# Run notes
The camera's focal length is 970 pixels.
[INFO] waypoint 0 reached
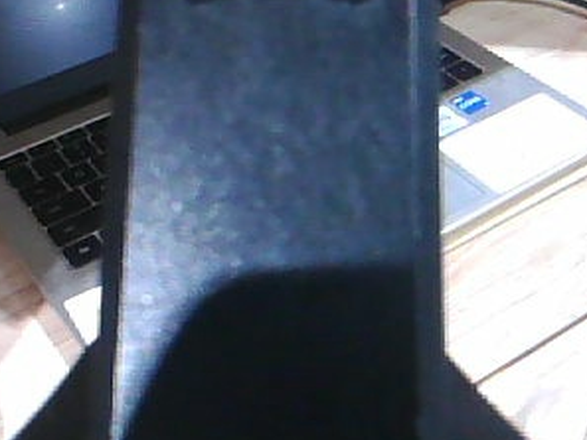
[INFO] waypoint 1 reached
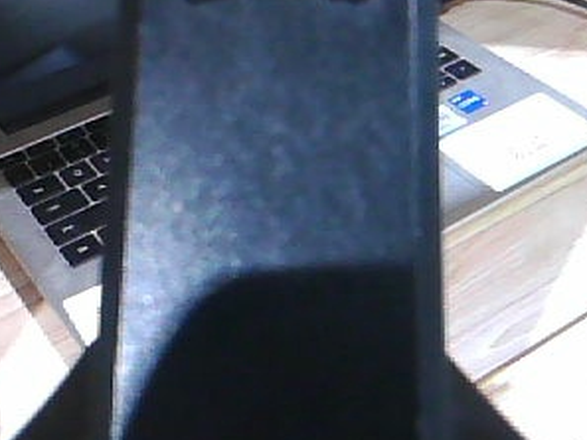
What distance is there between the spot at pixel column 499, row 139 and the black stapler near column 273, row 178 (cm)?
48 cm
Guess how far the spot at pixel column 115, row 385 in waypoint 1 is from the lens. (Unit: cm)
8 cm
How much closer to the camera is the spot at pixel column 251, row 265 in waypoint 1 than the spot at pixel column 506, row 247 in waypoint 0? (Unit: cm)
48 cm
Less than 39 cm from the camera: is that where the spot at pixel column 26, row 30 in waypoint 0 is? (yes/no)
No
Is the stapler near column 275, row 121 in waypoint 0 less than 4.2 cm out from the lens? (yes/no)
No
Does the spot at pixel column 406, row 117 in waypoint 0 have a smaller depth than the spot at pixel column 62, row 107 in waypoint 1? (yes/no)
Yes
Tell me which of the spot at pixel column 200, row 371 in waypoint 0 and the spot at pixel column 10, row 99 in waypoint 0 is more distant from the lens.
The spot at pixel column 10, row 99 in waypoint 0
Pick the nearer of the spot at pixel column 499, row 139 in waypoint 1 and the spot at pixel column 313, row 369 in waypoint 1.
The spot at pixel column 313, row 369 in waypoint 1
